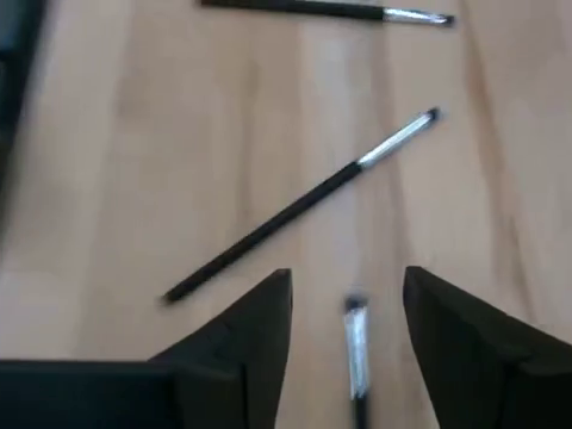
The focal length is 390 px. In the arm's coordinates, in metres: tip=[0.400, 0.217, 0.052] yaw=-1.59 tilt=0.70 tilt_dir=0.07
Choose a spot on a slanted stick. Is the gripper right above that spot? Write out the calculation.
Slanted stick: at (304, 205)
Where the gripper would land: (344, 304)
Offset right in the image ≈ -0.016 m
Offset up in the image ≈ 0.042 m
Image right, in the arm's axes = (cos(yaw), sin(yaw)) = (cos(-1.59), sin(-1.59)) = (-0.019, -1.000)
Image up, in the arm's axes = (-sin(yaw), cos(yaw)) = (1.000, -0.019)
Move = offset right · image right + offset up · image up = -0.016 · (-0.019, -1.000) + 0.042 · (1.000, -0.019) = (0.042, 0.015) m
Goal = tip + move = (0.400, 0.217) + (0.042, 0.015) = (0.442, 0.232) m
Length of the move = √(0.042² + 0.015²) = 0.045 m
Lined up (within 0.02 m)? 0.045 ≥ 0.02, so no
